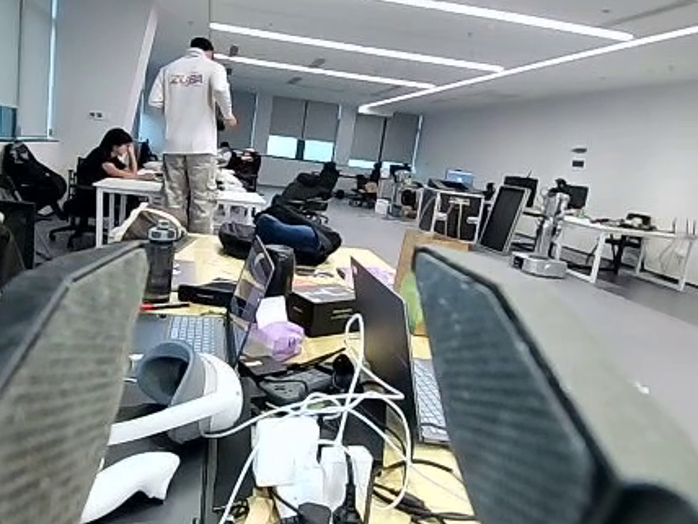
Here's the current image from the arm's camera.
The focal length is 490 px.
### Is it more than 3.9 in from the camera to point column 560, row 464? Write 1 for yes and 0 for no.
0

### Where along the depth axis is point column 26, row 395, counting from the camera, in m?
0.056 m.

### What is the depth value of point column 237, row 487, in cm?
61.1 cm.

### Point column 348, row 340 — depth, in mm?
1237 mm.

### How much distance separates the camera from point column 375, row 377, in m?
0.970 m.

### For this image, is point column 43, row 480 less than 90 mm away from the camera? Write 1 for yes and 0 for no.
1

